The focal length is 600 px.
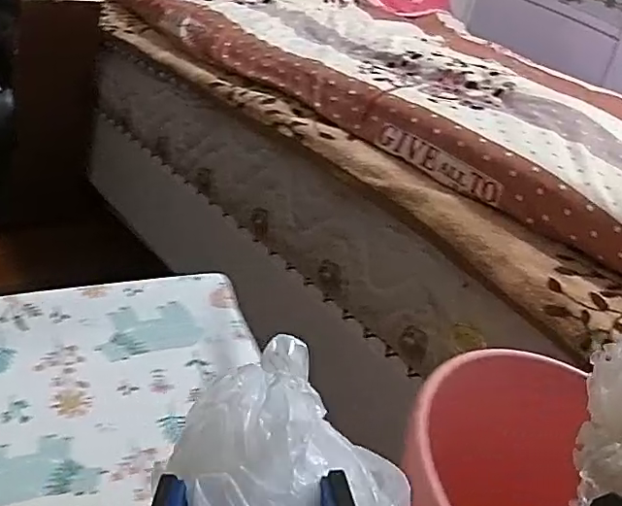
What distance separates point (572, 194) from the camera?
24.66 inches

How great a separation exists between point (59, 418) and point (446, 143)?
0.575 m

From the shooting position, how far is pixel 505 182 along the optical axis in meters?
0.667

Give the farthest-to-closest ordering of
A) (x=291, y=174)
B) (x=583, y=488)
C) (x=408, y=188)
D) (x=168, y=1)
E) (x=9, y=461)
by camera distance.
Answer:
1. (x=168, y=1)
2. (x=291, y=174)
3. (x=408, y=188)
4. (x=9, y=461)
5. (x=583, y=488)

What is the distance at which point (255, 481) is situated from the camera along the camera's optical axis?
11.1cm

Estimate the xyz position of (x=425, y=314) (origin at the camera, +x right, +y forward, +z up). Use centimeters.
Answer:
(13.7, 70.4, -7.1)

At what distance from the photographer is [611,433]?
0.198 m

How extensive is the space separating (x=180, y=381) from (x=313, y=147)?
516 millimetres

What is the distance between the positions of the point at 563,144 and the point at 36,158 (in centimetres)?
102.2

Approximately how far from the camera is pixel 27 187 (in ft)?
3.941

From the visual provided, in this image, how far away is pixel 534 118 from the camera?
2.507 ft

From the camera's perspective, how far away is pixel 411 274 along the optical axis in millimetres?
712

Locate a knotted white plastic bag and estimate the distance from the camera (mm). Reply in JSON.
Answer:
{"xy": [270, 460], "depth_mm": 114}

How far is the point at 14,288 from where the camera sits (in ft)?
3.608

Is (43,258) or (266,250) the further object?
(43,258)

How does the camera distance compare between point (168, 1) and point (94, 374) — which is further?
point (168, 1)

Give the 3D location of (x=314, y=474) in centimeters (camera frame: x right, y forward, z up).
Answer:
(0.1, 11.5, -4.4)

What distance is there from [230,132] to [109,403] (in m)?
0.690
